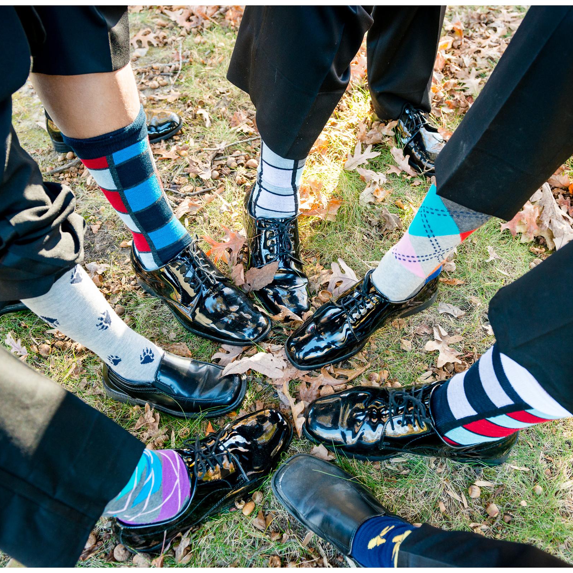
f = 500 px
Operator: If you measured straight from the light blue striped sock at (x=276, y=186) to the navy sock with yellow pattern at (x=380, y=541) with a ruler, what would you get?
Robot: 56.5cm
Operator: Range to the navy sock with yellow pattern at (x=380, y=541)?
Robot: 65.2cm
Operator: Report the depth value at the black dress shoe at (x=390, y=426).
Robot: 74.1cm
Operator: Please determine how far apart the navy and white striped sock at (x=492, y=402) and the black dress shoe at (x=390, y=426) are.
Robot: 17.8cm
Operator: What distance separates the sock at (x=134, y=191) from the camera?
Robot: 69.7cm
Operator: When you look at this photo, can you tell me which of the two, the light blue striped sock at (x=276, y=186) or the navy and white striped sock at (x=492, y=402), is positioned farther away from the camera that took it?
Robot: the light blue striped sock
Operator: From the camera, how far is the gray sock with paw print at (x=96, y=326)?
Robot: 64.5cm
